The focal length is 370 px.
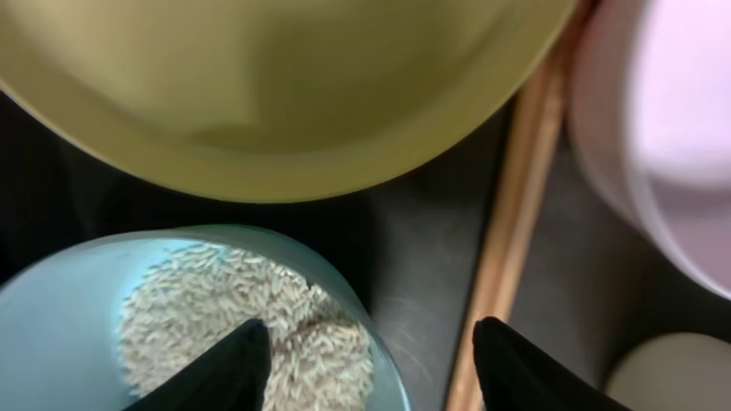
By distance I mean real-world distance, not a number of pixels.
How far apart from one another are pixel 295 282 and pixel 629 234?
127mm

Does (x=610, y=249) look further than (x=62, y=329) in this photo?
Yes

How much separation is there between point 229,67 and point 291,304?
83mm

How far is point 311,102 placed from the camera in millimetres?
126

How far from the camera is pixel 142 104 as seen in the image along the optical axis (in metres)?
0.123

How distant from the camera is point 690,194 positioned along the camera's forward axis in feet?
0.440

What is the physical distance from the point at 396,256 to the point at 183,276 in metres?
0.076

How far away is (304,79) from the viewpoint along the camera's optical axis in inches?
4.90

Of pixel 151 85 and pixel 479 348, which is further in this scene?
pixel 151 85

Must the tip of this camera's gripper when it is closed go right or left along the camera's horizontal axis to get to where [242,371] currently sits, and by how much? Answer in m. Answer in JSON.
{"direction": "left", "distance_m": 0.025}

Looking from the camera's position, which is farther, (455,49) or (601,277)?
(601,277)

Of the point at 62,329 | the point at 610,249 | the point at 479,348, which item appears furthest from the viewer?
the point at 610,249

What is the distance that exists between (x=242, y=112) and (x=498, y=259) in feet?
0.348

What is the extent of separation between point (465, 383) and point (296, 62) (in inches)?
5.45

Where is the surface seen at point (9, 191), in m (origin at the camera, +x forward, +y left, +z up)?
(0.130, 0.127, 0.005)

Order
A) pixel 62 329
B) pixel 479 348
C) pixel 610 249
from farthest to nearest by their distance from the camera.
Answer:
pixel 610 249
pixel 62 329
pixel 479 348

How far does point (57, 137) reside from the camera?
12.6 centimetres

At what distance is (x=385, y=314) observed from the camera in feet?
0.474

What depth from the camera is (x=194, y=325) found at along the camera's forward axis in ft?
0.435

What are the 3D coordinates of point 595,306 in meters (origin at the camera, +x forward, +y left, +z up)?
(0.146, -0.090, -0.040)

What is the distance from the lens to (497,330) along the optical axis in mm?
82

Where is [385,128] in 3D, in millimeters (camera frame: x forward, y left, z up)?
(125, -6, 26)

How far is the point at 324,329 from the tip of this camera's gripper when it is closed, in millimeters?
39

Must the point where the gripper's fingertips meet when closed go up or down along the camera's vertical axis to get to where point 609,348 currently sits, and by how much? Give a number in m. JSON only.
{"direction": "down", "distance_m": 0.025}

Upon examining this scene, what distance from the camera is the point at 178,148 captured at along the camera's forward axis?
12.0 centimetres

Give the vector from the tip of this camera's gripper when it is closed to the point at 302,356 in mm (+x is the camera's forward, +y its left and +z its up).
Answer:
(37, 23, -20)

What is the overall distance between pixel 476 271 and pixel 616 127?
0.228 ft
